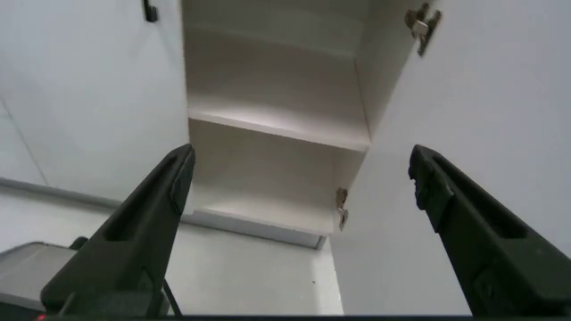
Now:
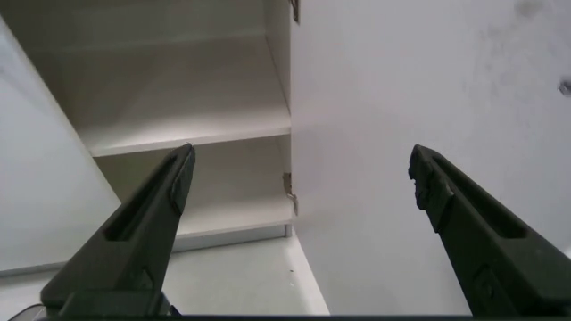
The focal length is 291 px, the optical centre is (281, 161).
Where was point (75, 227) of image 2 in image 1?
[143, 174]
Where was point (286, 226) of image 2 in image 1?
[321, 238]
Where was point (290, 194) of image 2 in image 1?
[341, 209]
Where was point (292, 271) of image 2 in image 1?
[313, 283]
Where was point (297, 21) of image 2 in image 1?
[421, 55]
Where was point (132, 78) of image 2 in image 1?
[231, 62]
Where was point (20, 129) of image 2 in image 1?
[146, 76]
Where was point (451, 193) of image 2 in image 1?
on the gripper
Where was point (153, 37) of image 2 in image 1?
[254, 31]
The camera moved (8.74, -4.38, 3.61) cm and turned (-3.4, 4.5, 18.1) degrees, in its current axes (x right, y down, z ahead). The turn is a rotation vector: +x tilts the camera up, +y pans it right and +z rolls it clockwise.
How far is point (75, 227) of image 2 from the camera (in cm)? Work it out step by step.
Same point in image 1: (143, 174)
Lens distortion: small
Corrected for the turn = (143, 174) rotated by (3.4, -4.5, -18.1) degrees = (124, 205)
Disparity in x = 124 − 75 = 49 px
Pixels from centre = 124 − 281 = -157 px
Depth = (focal length × move right − pixels from centre × move ahead) / disparity = (291 × 8.74 − (-157) × 3.61) / 49 = (2543.34 − (-566.77)) / 49 = 3110.11 / 49 = 63.5 cm
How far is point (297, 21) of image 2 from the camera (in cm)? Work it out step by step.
Same point in image 1: (421, 55)
Lens distortion: small
Corrected for the turn = (421, 55) rotated by (3.4, -4.5, -18.1) degrees = (356, 4)
Disparity in x = 356 − 297 = 59 px
Pixels from centre = 356 − 281 = 75 px
Depth = (focal length × move right − pixels from centre × move ahead) / disparity = (291 × 8.74 − 75 × 3.61) / 59 = (2543.34 − 270.75) / 59 = 2272.59 / 59 = 38.5 cm
